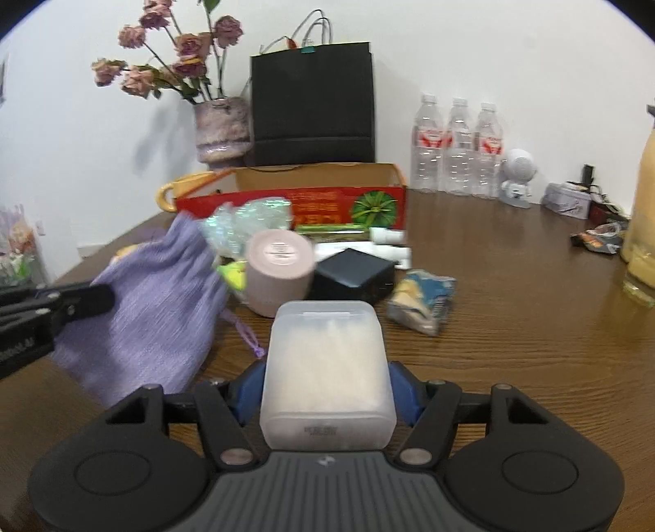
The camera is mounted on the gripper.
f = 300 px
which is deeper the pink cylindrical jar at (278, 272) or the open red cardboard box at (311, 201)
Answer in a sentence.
Between the pink cylindrical jar at (278, 272) and the open red cardboard box at (311, 201), the one lying at greater depth is the open red cardboard box.

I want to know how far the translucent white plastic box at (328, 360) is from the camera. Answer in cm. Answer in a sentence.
Seen from the camera, the translucent white plastic box at (328, 360) lies at a depth of 10.9cm.

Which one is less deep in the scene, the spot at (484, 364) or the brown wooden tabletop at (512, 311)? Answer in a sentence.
Of the spot at (484, 364) and the brown wooden tabletop at (512, 311), the lower depth value goes to the spot at (484, 364).

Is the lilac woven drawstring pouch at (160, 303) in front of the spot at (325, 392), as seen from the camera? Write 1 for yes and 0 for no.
0

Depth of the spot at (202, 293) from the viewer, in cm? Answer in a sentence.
The picture puts the spot at (202, 293) at a depth of 20.7cm.

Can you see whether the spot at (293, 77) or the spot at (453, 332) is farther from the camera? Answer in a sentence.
For the spot at (293, 77) versus the spot at (453, 332), the deeper object is the spot at (293, 77).

